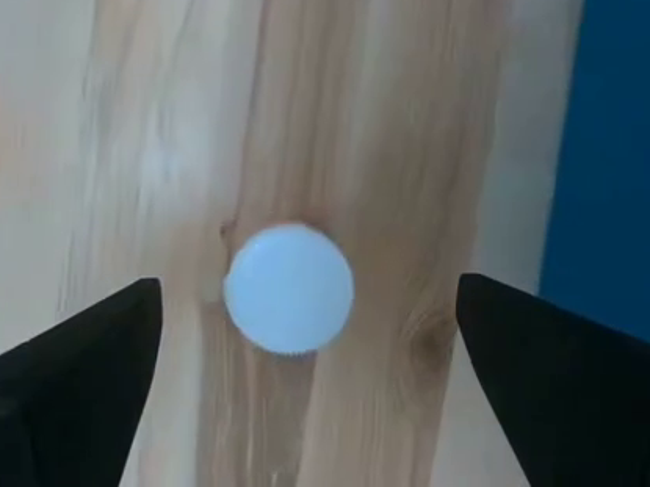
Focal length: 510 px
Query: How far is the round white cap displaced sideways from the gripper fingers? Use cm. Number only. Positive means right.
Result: -0.5
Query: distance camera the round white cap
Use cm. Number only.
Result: 9.8
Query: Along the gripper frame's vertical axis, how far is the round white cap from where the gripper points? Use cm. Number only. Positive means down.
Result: -0.8
